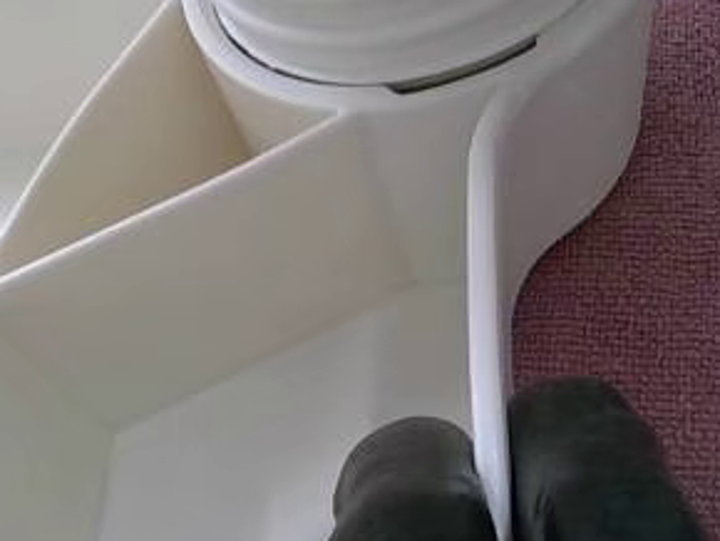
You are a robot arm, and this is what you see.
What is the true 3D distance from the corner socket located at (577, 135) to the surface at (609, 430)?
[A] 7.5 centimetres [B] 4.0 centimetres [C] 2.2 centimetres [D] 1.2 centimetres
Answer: B
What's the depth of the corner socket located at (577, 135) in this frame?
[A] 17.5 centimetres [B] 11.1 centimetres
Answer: B
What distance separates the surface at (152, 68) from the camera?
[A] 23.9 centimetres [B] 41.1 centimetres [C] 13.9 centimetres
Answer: C
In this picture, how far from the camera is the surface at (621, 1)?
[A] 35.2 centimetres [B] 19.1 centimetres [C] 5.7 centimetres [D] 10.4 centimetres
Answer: D
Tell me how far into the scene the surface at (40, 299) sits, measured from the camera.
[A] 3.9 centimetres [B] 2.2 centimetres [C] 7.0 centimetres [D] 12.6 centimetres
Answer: D
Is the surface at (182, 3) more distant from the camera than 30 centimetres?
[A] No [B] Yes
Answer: A
